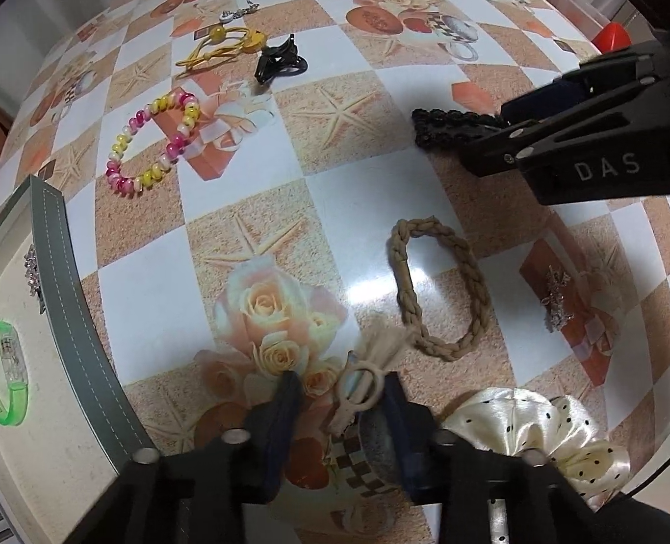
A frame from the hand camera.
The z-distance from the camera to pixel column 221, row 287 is 0.130 m.
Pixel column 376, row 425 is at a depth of 0.117 m.
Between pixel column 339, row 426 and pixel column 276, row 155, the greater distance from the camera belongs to pixel column 276, row 155.
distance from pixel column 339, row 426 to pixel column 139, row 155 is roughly 0.187 m
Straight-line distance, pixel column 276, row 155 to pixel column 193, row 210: 0.050 m.
